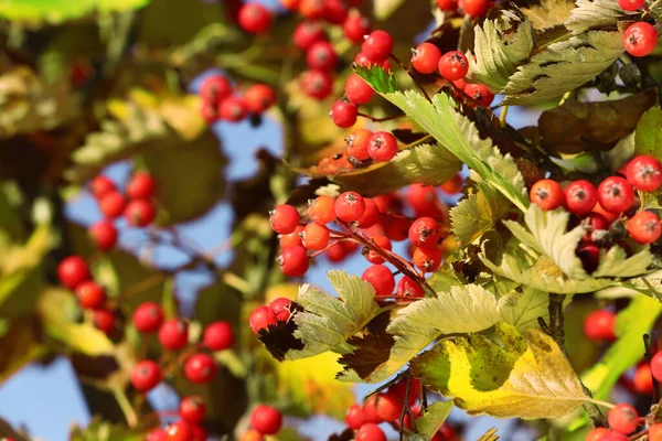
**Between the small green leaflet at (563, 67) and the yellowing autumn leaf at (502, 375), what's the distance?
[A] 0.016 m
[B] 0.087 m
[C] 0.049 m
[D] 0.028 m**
[B]

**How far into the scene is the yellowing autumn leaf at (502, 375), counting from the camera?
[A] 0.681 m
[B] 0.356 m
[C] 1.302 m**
[B]

